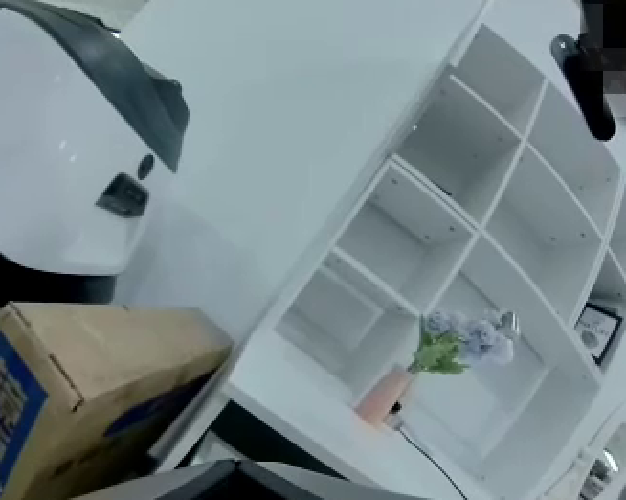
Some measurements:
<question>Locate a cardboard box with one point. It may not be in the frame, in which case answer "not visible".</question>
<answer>(x=73, y=399)</answer>
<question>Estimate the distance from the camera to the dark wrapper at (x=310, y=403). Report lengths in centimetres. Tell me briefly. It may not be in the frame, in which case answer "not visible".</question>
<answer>not visible</answer>
